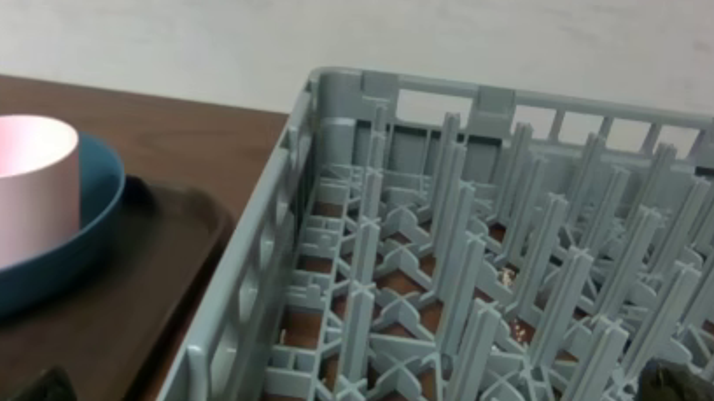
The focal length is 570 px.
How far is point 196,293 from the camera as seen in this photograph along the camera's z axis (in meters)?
0.357

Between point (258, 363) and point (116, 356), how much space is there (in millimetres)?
86

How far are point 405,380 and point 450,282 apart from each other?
83mm

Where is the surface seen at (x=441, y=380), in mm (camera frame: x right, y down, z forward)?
(45, 95, 300)

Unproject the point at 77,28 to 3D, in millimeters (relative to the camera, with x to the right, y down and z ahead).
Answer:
(-294, -180, 589)

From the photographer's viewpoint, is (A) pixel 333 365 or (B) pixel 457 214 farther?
(B) pixel 457 214

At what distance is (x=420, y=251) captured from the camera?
39.7cm

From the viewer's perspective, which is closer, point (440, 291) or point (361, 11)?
point (440, 291)

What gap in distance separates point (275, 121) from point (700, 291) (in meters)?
0.408

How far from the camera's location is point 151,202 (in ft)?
1.424

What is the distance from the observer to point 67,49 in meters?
0.601

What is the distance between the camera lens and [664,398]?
0.086m

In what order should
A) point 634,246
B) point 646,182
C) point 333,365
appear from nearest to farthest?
point 333,365 < point 634,246 < point 646,182

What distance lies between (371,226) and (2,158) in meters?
0.225

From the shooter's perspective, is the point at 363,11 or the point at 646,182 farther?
the point at 363,11

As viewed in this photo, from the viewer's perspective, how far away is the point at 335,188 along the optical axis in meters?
0.444

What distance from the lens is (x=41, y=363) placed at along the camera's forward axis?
29.5 cm

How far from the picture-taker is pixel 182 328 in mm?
329

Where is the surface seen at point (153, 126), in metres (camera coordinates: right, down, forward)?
(-0.199, -0.072, 0.550)

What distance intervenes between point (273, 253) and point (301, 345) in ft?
0.205

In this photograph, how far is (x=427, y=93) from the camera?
1.503ft

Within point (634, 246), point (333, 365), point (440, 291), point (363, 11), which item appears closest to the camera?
point (333, 365)

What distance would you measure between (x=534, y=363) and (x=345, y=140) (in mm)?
221
